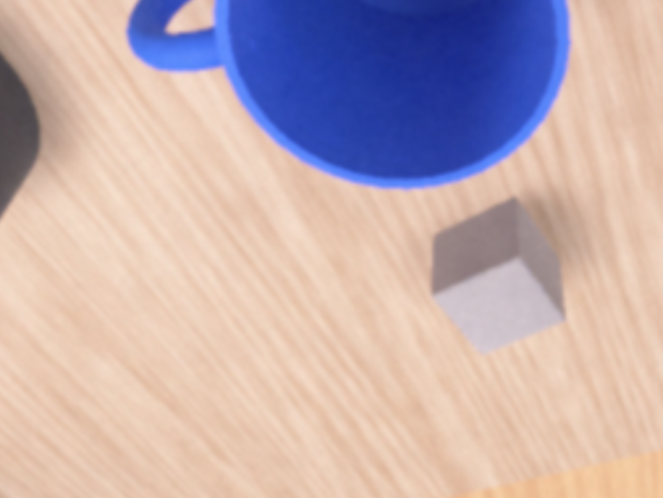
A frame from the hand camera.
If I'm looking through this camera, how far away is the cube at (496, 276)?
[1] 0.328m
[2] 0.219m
1
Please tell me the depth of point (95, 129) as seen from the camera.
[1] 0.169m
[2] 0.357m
2
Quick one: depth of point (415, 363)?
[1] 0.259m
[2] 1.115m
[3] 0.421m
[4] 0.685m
3
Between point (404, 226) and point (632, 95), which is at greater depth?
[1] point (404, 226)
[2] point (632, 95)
1
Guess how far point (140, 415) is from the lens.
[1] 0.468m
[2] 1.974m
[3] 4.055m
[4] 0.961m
1
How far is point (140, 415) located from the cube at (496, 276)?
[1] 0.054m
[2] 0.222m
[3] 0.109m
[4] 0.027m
2
